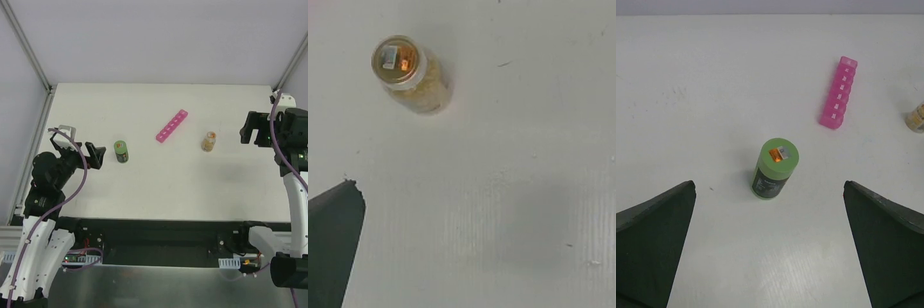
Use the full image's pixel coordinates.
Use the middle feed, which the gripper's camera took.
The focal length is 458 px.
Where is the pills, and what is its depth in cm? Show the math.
Location: (428, 93)
Edges: (394, 99), (429, 53)
Size in pixels = sqrt((429 - 394)^2 + (99 - 53)^2) = 58 px
Actual size ≈ 4.6 cm
Depth = focal length * actual size / size in pixels = 458 * 4.6 / 58 = 36.3 cm
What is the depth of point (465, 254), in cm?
40.7
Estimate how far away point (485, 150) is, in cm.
42.0
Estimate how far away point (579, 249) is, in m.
0.397
